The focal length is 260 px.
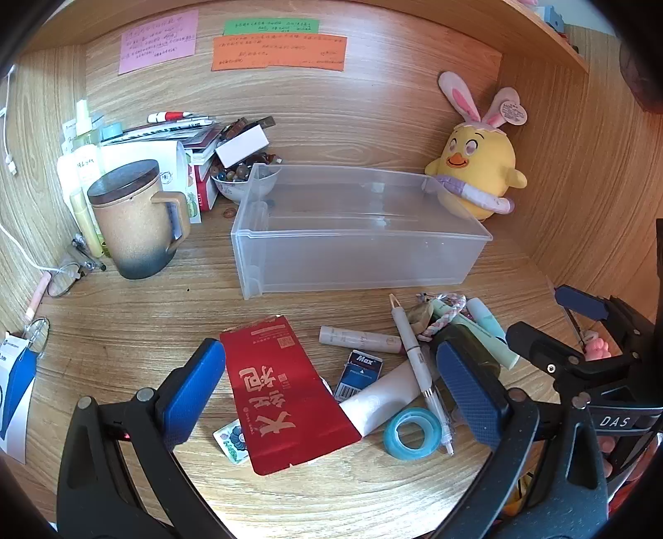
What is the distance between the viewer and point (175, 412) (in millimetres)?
60

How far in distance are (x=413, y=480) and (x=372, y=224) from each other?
31.2cm

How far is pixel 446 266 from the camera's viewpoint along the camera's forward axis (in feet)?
0.841

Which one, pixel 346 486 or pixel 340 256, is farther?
pixel 340 256

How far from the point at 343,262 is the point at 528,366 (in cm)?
23.0

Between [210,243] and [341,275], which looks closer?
[341,275]

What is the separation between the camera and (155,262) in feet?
0.766

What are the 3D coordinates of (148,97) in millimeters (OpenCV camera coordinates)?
(-302, -282, 264)

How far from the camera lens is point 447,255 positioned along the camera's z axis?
243 mm

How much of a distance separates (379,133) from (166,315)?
0.427m

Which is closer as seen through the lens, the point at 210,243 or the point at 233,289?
the point at 233,289

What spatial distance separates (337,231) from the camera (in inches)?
8.03

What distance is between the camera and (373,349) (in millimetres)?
202

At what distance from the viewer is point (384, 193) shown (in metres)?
0.355

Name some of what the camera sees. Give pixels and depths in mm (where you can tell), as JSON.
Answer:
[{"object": "lidded brown mug", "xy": [137, 220], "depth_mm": 193}, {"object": "clear plastic bin", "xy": [361, 232]}, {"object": "white tube", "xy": [381, 398], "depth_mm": 163}, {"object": "blue tape roll", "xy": [412, 433], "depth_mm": 153}, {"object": "white pen", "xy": [419, 365], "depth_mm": 175}, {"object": "small Max box", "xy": [359, 371], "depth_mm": 186}]

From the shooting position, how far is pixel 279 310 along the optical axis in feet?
0.761

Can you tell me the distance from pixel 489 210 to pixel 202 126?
1.383 ft

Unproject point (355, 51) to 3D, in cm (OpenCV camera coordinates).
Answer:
(3.8, -34.6, 29.6)
